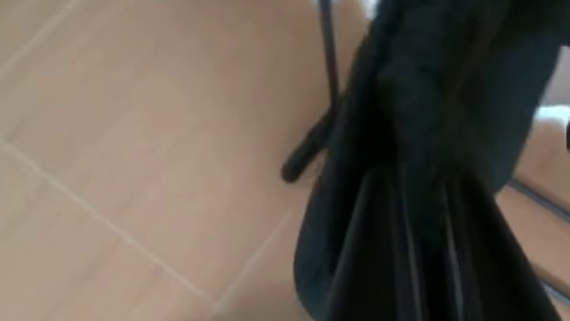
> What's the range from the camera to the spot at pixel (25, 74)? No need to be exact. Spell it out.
Five feet.
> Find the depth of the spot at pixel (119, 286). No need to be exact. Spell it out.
Four feet.
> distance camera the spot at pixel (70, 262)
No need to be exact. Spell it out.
Four feet.
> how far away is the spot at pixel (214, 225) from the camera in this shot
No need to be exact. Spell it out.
Four feet.
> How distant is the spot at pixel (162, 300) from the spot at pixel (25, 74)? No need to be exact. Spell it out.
Two feet.
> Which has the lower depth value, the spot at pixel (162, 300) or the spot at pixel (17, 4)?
The spot at pixel (162, 300).
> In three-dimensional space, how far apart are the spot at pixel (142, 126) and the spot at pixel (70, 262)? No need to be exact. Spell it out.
One foot.
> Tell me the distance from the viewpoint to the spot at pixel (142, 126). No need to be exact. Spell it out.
Five feet.
